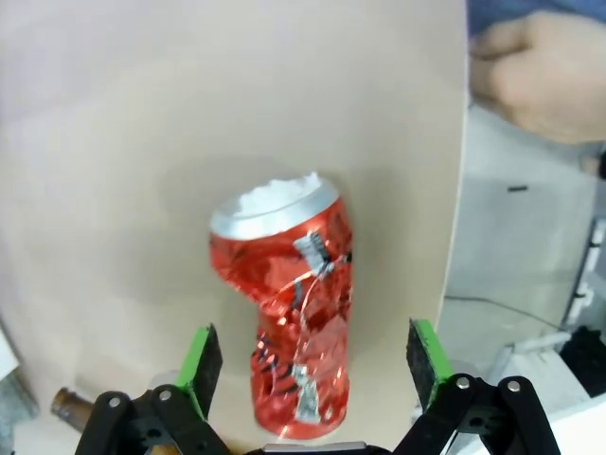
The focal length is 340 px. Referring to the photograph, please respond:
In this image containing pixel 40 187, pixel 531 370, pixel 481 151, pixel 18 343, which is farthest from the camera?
pixel 531 370

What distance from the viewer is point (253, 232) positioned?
11.8cm

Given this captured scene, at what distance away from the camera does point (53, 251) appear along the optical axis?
171mm

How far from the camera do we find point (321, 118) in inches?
5.80

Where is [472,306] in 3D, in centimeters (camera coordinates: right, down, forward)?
(67.5, 28.8, 123.9)

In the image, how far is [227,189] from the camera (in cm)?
15.8

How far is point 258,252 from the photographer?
0.122 meters

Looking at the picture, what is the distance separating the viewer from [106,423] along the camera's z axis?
0.074 m

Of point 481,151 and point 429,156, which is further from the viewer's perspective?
point 481,151

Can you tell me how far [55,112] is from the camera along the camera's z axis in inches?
5.64

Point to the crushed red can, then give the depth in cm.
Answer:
[285, 285], 12.8 cm

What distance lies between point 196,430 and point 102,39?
0.175m

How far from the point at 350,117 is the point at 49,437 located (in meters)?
0.420

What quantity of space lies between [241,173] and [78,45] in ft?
0.379

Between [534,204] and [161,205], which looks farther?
[534,204]

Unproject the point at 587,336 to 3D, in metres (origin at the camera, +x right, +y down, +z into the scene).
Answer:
(1.459, 0.522, 1.274)

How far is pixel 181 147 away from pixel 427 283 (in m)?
0.143

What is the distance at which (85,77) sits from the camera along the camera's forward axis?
0.453 feet
